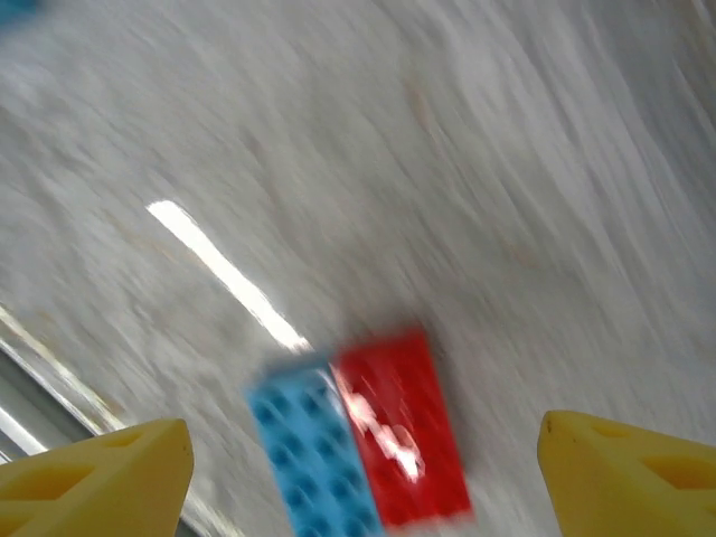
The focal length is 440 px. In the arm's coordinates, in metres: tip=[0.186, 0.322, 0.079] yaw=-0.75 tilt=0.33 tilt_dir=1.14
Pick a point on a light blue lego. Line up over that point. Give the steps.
Light blue lego: pixel (314, 453)
Going straight down, the gripper lands at: (378, 360)
Offset right in the image ≈ -0.022 m
Offset up in the image ≈ -0.034 m
Image right, in the arm's axes = (cos(yaw), sin(yaw)) = (cos(-0.75), sin(-0.75)) = (0.732, -0.682)
Image up, in the arm's axes = (-sin(yaw), cos(yaw)) = (0.682, 0.732)
Move = offset right × image right + offset up × image up = -0.022 × (0.732, -0.682) + (-0.034) × (0.682, 0.732) = (-0.039, -0.010) m
New position = tip + move = (0.186, 0.322) + (-0.039, -0.010) = (0.147, 0.312) m
Distance to move = √((-0.039)² + (-0.010)²) = 0.040 m
Lined up already (within 0.02 m)? 0.040 ≥ 0.02, so no
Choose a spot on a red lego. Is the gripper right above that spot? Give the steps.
Red lego: pixel (405, 430)
Going straight down, the gripper lands at: (378, 360)
Offset right in the image ≈ 0.008 m
Offset up in the image ≈ -0.024 m
Image right, in the arm's axes = (cos(yaw), sin(yaw)) = (cos(-0.75), sin(-0.75)) = (0.732, -0.682)
Image up, in the arm's axes = (-sin(yaw), cos(yaw)) = (0.682, 0.732)
Move = offset right × image right + offset up × image up = 0.008 × (0.732, -0.682) + (-0.024) × (0.682, 0.732) = (-0.011, -0.023) m
New position = tip + move = (0.186, 0.322) + (-0.011, -0.023) = (0.175, 0.299) m
Distance to move = √((-0.011)² + (-0.023)²) = 0.025 m
Lined up (within 0.02 m)? 0.025 ≥ 0.02, so no
